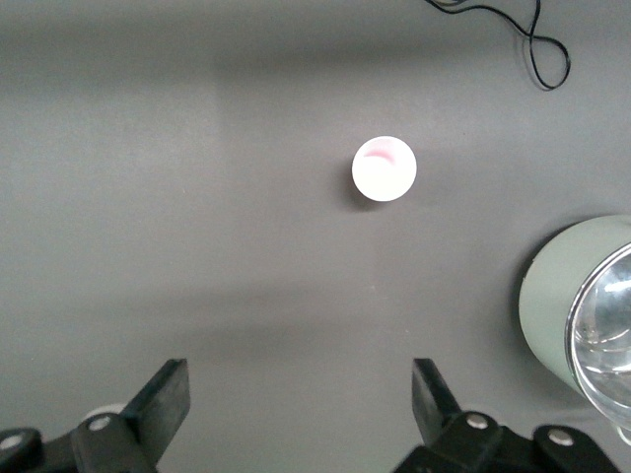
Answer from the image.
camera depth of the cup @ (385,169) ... 0.520 meters
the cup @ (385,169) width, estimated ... 0.082 meters
